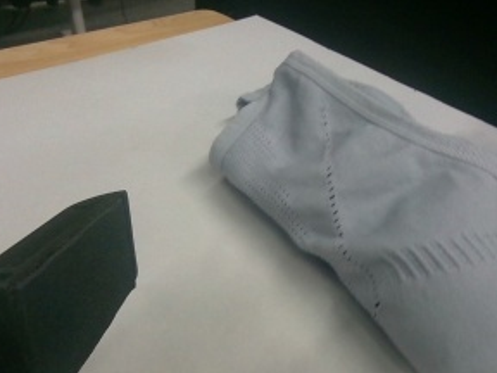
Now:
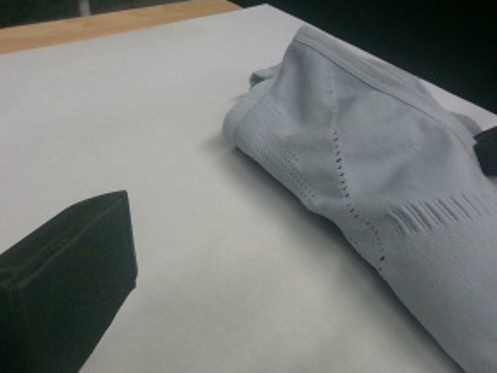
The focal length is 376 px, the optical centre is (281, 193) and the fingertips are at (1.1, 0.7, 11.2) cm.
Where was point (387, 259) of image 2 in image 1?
[382, 306]
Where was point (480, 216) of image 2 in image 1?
[483, 261]
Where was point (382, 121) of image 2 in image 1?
[378, 157]
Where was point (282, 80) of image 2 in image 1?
[272, 106]
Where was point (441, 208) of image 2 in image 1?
[440, 252]
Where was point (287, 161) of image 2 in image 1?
[277, 196]
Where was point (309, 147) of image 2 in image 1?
[301, 182]
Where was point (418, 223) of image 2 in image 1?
[415, 269]
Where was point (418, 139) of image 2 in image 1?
[417, 175]
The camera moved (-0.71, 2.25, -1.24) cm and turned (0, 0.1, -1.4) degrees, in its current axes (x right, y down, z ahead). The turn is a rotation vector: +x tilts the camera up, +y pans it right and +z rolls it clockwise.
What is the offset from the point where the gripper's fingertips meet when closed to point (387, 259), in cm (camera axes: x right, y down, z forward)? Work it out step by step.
In image 1: (382, 306)
Lens distortion: small
Without the rotation = (382, 306) rotated by (0, -0.1, 1.4) degrees = (379, 308)
Shift in y = 308 − 259 = 49 px
Pixels from centre = 308 − 193 = 115 px
Depth = (focal length × move down − pixels from centre × move ahead) / shift = (376 × 2.25 − 115 × (-1.24)) / 49 = (846 − (-142.6)) / 49 = 988.6 / 49 = 20.2 cm
Right of the camera = (x − centre x) × depth / focal length = (387 − 281) × 20.2 / 376 = 5.7 cm
Down from the camera = (y − centre y) × depth / focal length = (259 − 193) × 20.2 / 376 = 3.5 cm
From the fingertips = (right, down, depth) − fingertips = (5.7, 3.5, 20.2) − (1.1, 0.7, 11.2) = (4.6, 2.8, 9.0) cm
Between the fingers? no
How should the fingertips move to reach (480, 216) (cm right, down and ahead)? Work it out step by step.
In image 1: (483, 261)
Lens distortion: small
Without the rotation = (483, 261) rotated by (0, -0.1, 1.4) degrees = (480, 266)
Shift in y = 266 − 216 = 50 px
Pixels from centre = 266 − 193 = 73 px
Depth = (focal length × move down − pixels from centre × move ahead) / shift = (376 × 2.25 − 73 × (-1.24)) / 50 = (846 − (-90.52)) / 50 = 936.52 / 50 = 18.7 cm
Right of the camera = (x − centre x) × depth / focal length = (480 − 281) × 18.7 / 376 = 9.9 cm
Down from the camera = (y − centre y) × depth / focal length = (216 − 193) × 18.7 / 376 = 1.1 cm
From the fingertips = (right, down, depth) − fingertips = (9.9, 1.1, 18.7) − (1.1, 0.7, 11.2) = (8.8, 0.4, 7.5) cm
Between the fingers? no
